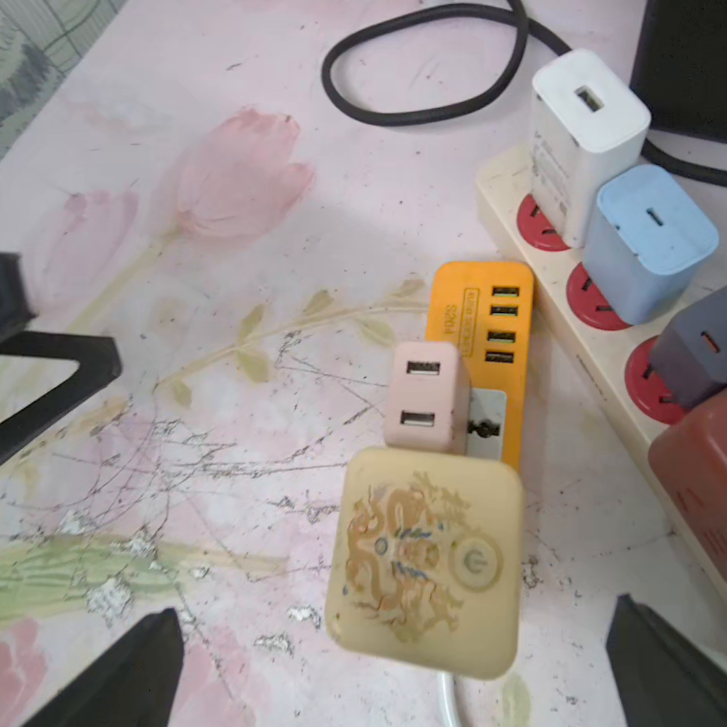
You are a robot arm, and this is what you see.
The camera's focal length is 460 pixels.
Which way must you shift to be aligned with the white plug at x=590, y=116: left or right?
right

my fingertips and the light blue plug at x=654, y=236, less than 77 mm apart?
no

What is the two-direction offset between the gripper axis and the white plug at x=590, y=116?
right: 72 mm, then up: 91 mm

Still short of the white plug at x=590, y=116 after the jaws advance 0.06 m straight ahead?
yes

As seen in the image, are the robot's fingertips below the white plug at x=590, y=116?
yes

